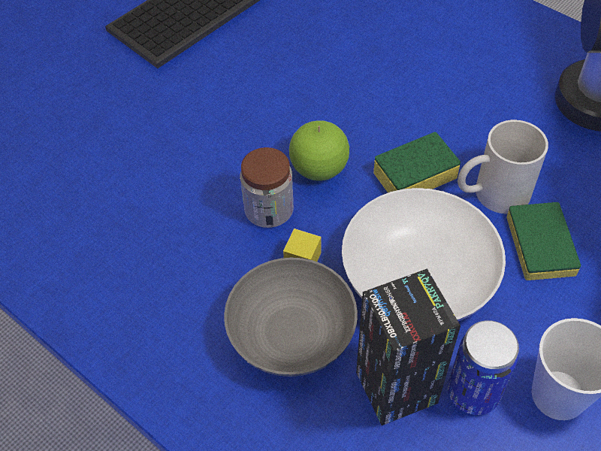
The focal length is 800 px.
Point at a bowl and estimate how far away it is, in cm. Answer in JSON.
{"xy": [424, 242], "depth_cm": 104.9}
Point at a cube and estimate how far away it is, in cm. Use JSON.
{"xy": [303, 246], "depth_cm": 101.0}
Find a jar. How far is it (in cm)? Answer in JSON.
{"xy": [267, 187], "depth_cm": 100.2}
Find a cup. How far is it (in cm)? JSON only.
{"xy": [569, 365], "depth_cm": 92.4}
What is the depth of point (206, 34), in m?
1.294
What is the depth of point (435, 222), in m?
1.052
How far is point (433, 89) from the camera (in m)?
1.218
